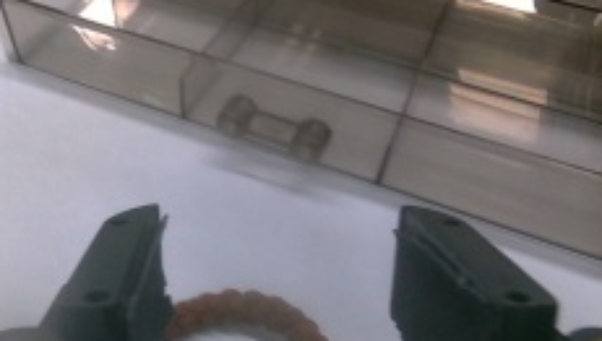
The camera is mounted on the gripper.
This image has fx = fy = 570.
Looking at this photo, what's the depth of point 363,19 (centimetres)?

25

Point 491,32: how much farther than point 186,287 (centimetres)?

10

Work out how far point 241,167 is from the camera's viewpoint. (Unit: centimetres)

19

